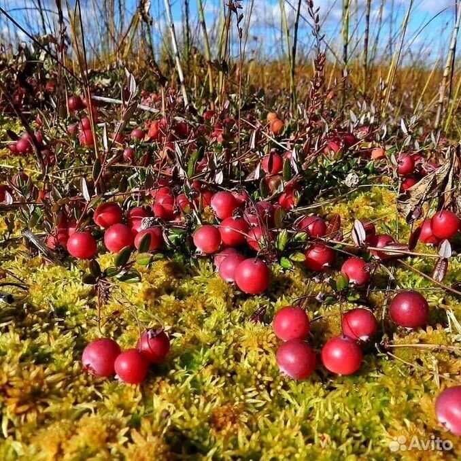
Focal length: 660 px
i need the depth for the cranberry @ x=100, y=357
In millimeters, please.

It's roughly 203 mm from the lens.

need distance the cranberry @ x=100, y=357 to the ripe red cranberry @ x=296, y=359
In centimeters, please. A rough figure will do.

6 cm

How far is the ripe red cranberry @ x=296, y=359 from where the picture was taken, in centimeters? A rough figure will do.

20 cm or so.

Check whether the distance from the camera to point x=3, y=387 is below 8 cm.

no

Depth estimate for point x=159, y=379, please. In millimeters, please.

Somewhere near 207 mm.

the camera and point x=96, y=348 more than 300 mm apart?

no

